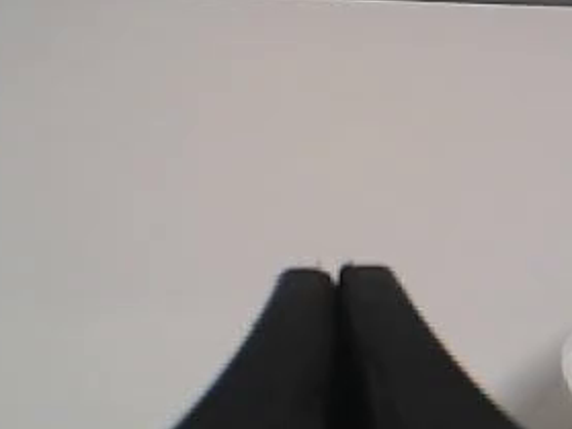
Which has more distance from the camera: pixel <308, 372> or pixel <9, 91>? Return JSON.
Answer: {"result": "pixel <9, 91>"}
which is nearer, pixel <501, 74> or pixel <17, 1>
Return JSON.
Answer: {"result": "pixel <501, 74>"}
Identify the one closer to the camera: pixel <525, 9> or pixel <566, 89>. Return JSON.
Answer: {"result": "pixel <566, 89>"}
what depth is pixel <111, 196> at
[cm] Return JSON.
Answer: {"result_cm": 46}
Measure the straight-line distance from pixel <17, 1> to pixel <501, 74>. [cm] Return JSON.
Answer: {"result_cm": 31}
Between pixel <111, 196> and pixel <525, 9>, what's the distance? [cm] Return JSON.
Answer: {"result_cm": 31}
